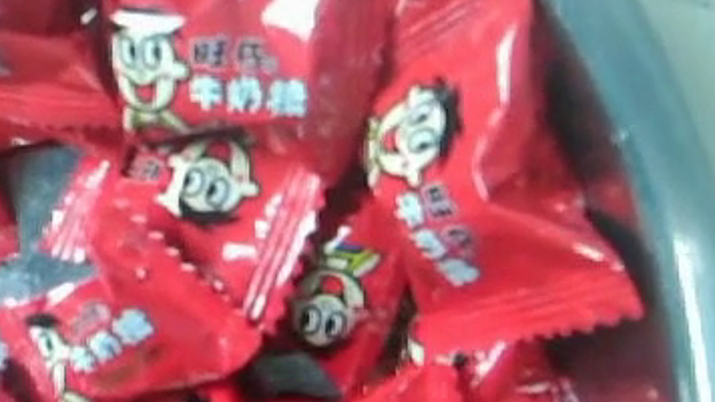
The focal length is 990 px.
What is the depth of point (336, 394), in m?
0.14
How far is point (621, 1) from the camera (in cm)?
10.7
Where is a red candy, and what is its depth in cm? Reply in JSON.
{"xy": [509, 260], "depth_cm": 11.4}
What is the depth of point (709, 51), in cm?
14.1
